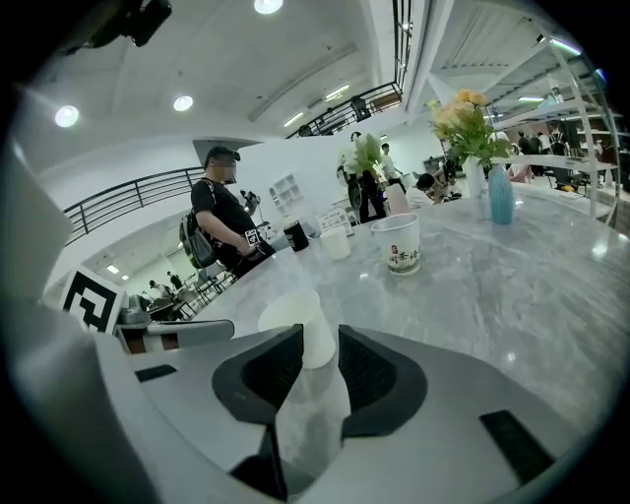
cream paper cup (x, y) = (291,315)
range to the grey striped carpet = not in view
